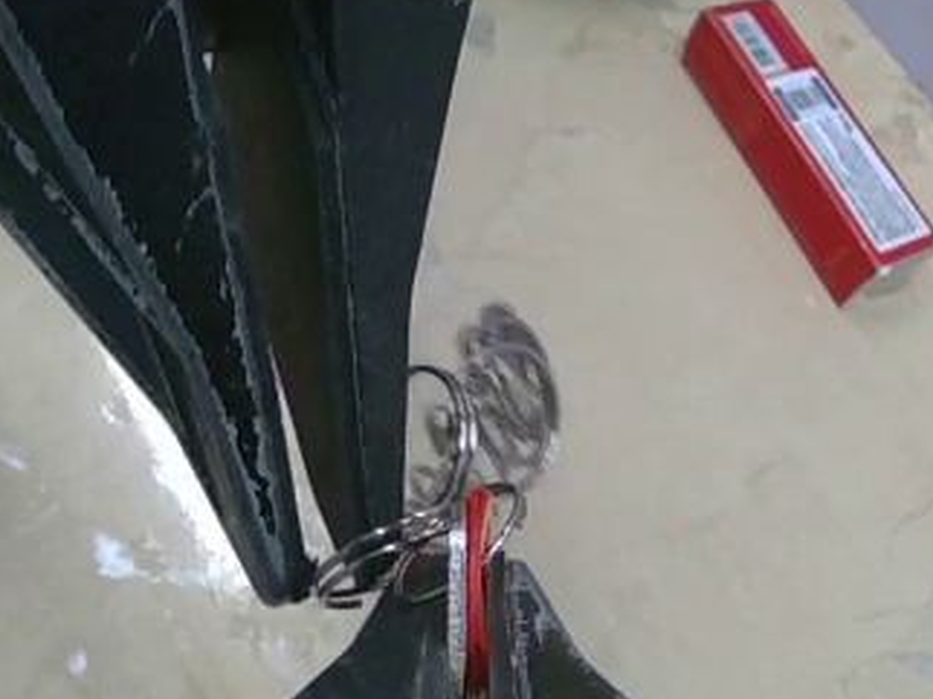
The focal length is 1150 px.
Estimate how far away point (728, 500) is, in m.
0.573
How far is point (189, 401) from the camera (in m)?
0.127
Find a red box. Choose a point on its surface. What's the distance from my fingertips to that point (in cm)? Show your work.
Where the fingertips would meet: at (469, 578), depth ≈ 14.9 cm
Red box: at (853, 218), depth ≈ 61.0 cm
Ahead = object depth - fingertip depth = 61.0 - 14.9 = 46.1 cm
Right of the fingertips ≈ 20.1 cm
Down from the fingertips ≈ -13.7 cm
Total distance = √(ahead² + right² + down²) = √(46.1² + 20.1² + (-13.7)²) = 52.1 cm
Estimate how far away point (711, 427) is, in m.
0.588
